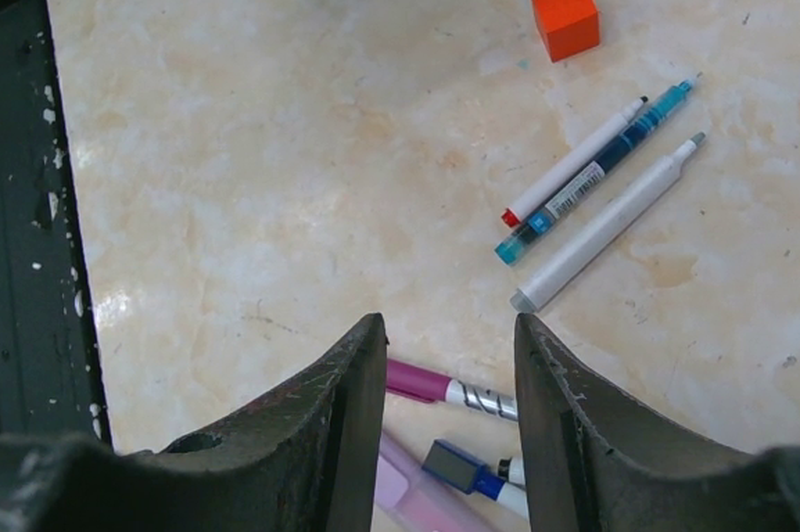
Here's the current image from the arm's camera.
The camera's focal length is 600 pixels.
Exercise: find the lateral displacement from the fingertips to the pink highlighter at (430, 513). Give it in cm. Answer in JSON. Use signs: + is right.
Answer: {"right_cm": -1.0}
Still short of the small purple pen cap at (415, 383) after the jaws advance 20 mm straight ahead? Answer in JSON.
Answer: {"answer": true}
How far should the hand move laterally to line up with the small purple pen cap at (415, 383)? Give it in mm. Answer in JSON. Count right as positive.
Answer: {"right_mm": -18}
